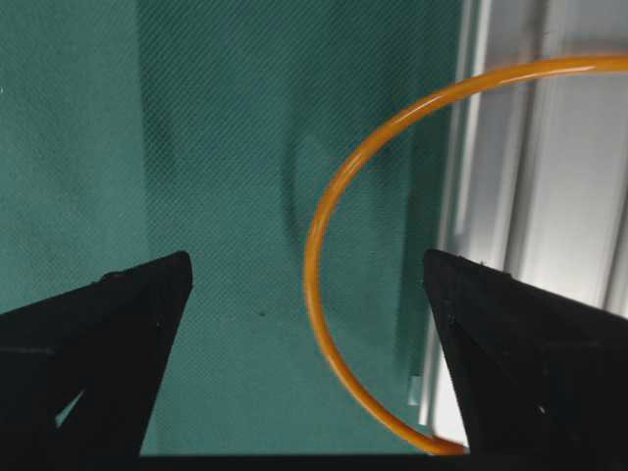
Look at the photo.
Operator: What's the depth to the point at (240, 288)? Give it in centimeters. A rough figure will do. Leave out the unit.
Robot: 22
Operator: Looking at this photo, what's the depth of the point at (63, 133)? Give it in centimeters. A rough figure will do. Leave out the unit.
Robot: 20
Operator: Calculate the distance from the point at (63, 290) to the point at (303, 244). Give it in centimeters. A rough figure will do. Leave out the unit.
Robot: 8
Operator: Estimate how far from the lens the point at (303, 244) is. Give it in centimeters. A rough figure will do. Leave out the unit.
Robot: 21
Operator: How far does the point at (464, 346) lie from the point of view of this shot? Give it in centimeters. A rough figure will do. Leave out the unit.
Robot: 13
